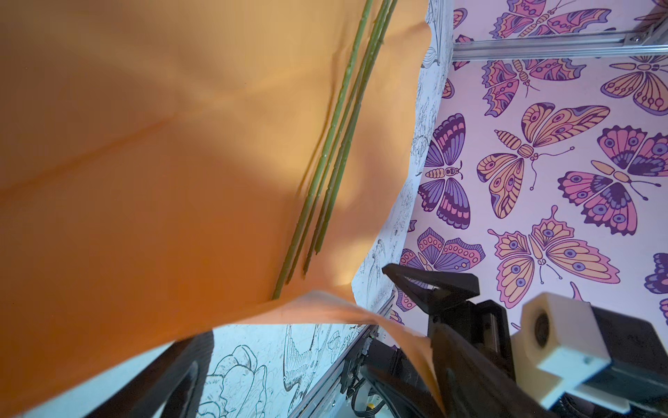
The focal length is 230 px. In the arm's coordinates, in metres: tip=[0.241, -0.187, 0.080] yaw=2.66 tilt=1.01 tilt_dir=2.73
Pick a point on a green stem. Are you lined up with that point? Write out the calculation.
Green stem: pixel (311, 196)
Spot straight below the gripper: (207, 274)
Error right in the image ~ 0.092 m
Error up in the image ~ 0.013 m
Image right, in the arm's axes = (cos(yaw), sin(yaw)) = (cos(2.66), sin(2.66)) = (-0.886, 0.463)
Image up, in the arm's axes = (-sin(yaw), cos(yaw)) = (-0.463, -0.886)
Move = error right * image right + error up * image up = 0.092 * (-0.886, 0.463) + 0.013 * (-0.463, -0.886) = (-0.088, 0.031) m
Target = tip + move = (0.241, -0.187) + (-0.088, 0.031) = (0.153, -0.156) m
Distance to move = sqrt((-0.088)**2 + 0.031**2) = 0.093 m
Lined up (within 0.02 m)? 0.093 >= 0.02, so no
